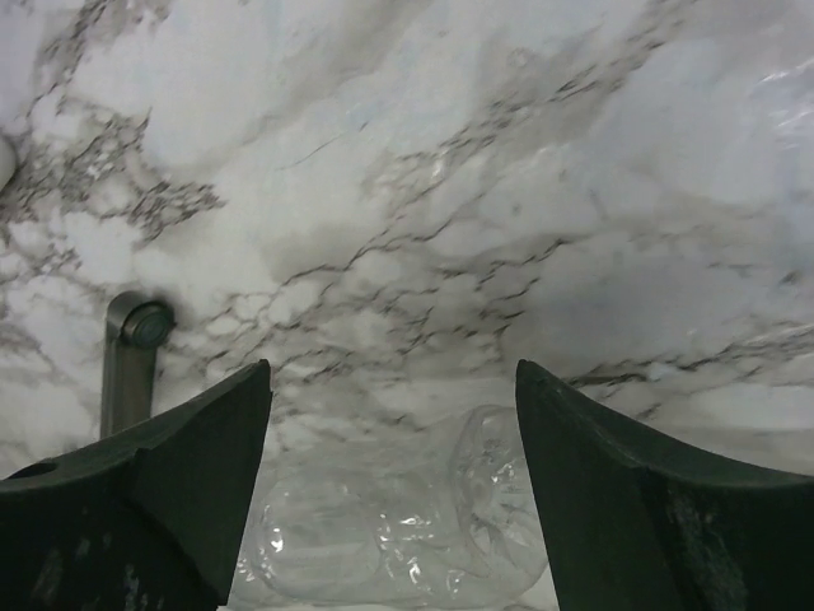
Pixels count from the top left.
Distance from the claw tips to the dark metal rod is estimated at 6.1 inches.
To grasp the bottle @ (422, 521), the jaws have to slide right.
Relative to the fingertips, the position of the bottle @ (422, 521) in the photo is lower.
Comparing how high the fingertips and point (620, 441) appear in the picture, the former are higher.
